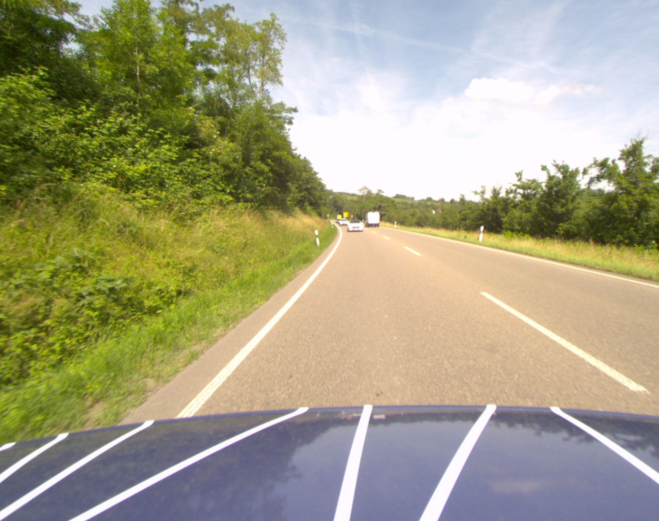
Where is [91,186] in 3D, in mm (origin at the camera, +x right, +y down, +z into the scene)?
(-5619, -1821, 9312)

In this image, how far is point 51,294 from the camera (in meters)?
5.80

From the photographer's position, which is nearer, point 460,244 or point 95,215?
point 95,215

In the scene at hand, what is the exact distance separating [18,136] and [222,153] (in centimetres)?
1014

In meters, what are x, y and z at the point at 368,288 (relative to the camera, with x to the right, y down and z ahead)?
(1.00, 0.65, 8.83)

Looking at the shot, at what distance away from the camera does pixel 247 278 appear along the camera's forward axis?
35.0 feet

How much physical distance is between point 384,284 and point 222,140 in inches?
647

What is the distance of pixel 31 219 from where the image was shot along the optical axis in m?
6.31

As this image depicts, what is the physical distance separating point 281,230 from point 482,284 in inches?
610

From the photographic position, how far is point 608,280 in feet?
28.3

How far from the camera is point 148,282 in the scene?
7.48 meters

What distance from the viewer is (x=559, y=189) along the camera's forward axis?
3295 centimetres

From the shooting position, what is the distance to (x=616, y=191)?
26705 millimetres

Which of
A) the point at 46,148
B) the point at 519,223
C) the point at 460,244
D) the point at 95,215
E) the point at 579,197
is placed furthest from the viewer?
the point at 519,223

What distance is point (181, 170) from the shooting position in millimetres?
14528

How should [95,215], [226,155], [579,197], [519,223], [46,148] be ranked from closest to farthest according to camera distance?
[95,215] → [46,148] → [226,155] → [579,197] → [519,223]

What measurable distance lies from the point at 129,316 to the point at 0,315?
204 cm

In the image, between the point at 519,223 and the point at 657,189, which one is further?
the point at 519,223

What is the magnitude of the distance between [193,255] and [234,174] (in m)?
12.1

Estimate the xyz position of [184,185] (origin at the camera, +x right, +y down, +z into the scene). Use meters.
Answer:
(-5.68, -3.08, 15.17)

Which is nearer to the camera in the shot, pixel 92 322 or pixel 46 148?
pixel 92 322

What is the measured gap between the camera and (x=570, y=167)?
107ft

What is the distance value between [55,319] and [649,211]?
33.8 m
